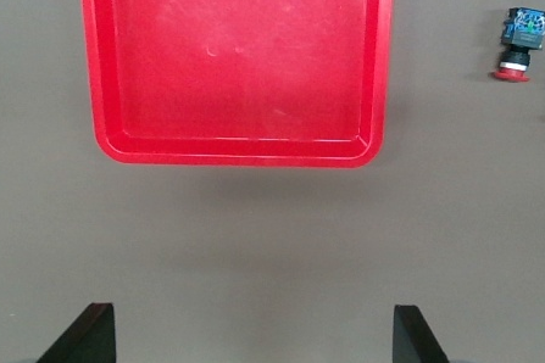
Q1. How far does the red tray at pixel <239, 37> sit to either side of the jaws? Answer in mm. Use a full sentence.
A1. With respect to the gripper tips, the lateral displacement of the red tray at pixel <239, 37> is 42 millimetres left.

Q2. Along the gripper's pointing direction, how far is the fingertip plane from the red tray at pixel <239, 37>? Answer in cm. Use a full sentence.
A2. Along the gripper's pointing direction, the red tray at pixel <239, 37> lies ahead of the fingertips by 38.6 centimetres.

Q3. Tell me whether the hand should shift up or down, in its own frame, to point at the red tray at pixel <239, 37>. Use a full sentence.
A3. In the tool frame, the vertical direction toward the red tray at pixel <239, 37> is up.

